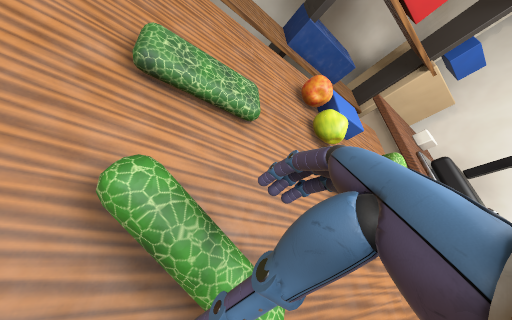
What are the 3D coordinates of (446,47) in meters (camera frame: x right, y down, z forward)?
(1.358, -0.802, 1.419)

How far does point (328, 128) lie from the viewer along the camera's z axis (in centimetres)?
61.5

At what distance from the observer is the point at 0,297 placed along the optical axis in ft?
0.525

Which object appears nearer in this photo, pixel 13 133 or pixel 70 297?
pixel 70 297

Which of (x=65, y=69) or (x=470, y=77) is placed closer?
(x=65, y=69)

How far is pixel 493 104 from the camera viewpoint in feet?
5.586

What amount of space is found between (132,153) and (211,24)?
0.475 m

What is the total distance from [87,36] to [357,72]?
7.827 feet

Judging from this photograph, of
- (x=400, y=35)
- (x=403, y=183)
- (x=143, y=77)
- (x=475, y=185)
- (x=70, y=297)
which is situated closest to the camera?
(x=403, y=183)

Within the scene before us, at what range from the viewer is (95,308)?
0.189 m

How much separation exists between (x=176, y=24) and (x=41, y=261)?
494 mm

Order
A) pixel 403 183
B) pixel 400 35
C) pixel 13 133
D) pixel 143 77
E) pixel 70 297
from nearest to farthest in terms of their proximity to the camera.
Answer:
pixel 403 183 < pixel 70 297 < pixel 13 133 < pixel 143 77 < pixel 400 35

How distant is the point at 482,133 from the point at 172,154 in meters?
2.510

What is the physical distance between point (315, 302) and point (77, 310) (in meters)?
0.345

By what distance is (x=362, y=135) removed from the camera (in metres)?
1.043

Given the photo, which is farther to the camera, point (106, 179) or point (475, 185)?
point (475, 185)

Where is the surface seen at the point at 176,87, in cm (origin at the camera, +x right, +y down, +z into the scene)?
(-14.4, -13.1, 35.9)

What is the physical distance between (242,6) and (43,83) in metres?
1.164

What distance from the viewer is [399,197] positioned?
0.070 m

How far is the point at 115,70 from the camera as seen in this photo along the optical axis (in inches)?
12.28

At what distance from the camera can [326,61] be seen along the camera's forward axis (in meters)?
1.432

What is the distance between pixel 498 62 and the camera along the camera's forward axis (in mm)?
1749

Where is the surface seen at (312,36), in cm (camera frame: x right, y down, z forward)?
(36.2, -79.1, 127.4)
